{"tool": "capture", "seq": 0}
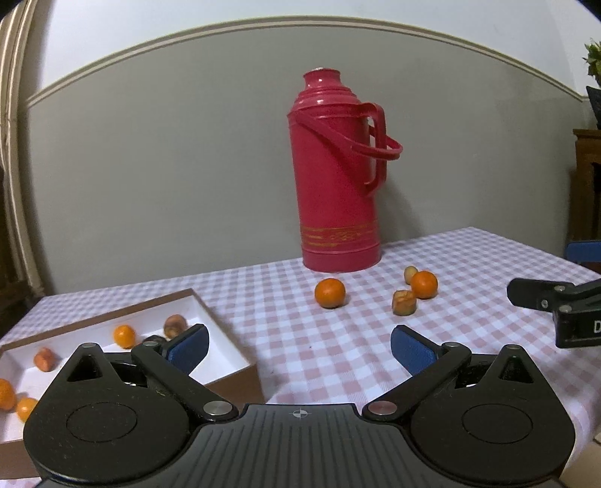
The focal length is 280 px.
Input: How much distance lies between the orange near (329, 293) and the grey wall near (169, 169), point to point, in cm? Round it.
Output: ~43cm
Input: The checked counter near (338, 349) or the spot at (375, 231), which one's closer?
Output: the checked counter near (338, 349)
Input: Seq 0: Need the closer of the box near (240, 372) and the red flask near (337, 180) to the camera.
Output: the box
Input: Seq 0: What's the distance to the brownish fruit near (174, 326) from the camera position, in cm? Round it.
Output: ~31cm
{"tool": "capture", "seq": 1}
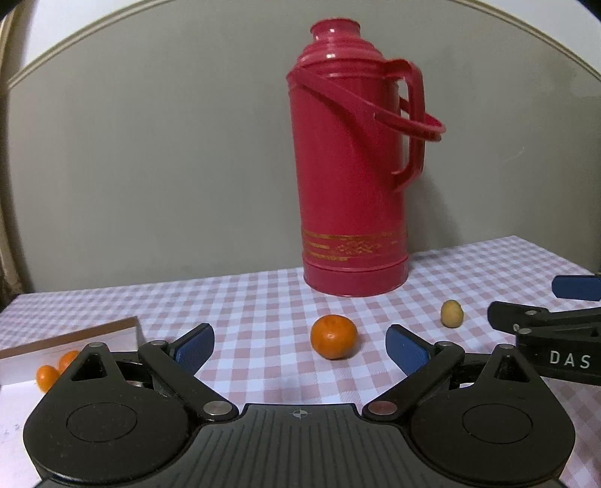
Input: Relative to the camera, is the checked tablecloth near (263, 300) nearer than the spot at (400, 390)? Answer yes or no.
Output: no
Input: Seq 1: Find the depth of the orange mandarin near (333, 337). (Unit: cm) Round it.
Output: ~22cm
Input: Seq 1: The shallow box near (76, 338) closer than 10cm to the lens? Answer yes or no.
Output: no
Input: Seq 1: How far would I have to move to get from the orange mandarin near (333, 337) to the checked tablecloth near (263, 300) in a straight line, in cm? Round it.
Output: ~15cm
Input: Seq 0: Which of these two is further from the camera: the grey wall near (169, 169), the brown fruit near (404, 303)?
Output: the grey wall
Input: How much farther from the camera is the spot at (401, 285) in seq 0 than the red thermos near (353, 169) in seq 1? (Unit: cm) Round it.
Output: 11cm
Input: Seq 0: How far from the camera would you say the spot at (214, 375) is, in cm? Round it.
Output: ~25cm
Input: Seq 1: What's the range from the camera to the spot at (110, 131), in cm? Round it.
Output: ~38cm
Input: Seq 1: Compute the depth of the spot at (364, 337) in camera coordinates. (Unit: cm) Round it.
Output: ~26cm
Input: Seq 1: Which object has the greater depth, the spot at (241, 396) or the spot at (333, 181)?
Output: the spot at (333, 181)
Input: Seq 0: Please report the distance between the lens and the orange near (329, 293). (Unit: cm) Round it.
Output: ~36cm
